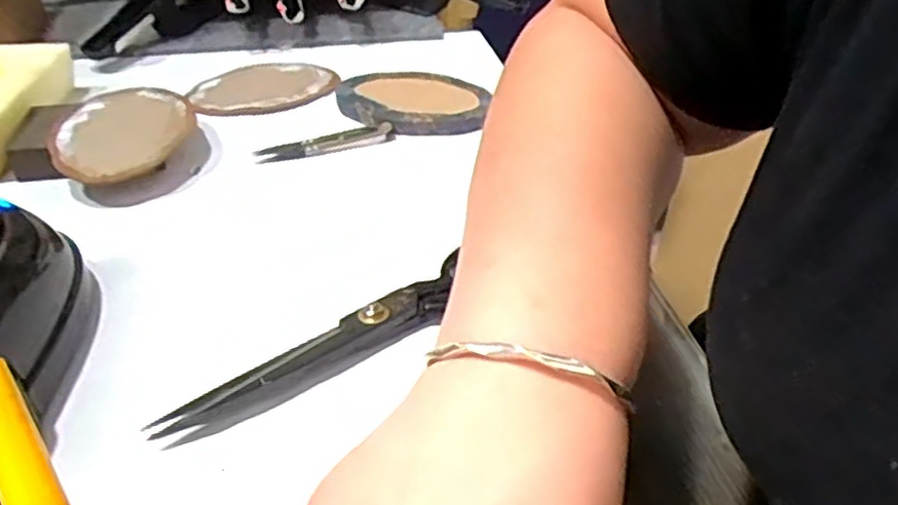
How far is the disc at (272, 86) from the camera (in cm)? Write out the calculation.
Opposite edges: (185, 97), (340, 78)
True size ≈ 13.5 cm
Size in pixels = √((340 - 185)² + (97 - 78)²) = 156 px
Focal length ≈ 730 px
Depth = focal length · true size / size in pixels = 730 · 13.5 / 156 = 63.2 cm
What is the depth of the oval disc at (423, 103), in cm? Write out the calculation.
Opposite edges: (336, 101), (490, 101)
True size ≈ 12.6 cm
Size in pixels = 490 - 336 = 154 px
Depth = focal length · true size / size in pixels = 730 · 12.6 / 154 = 59.7 cm
